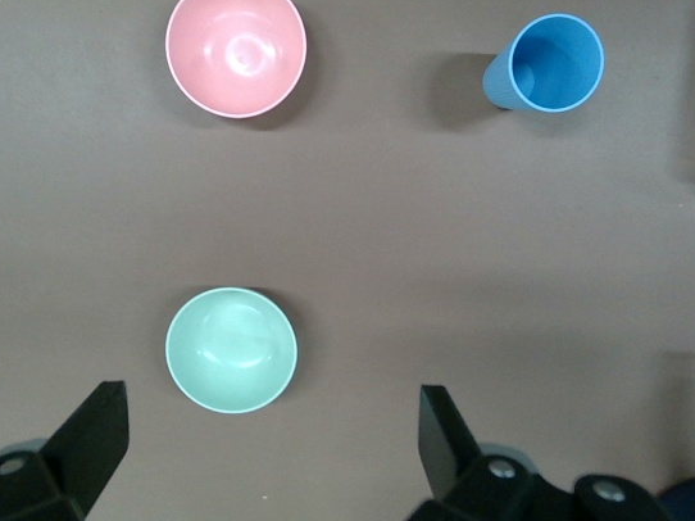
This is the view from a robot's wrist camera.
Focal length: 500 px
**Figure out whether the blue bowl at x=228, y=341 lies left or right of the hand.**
Left.

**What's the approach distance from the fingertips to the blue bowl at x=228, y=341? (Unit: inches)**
14.8 inches.

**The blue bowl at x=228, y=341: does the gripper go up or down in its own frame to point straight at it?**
Down.

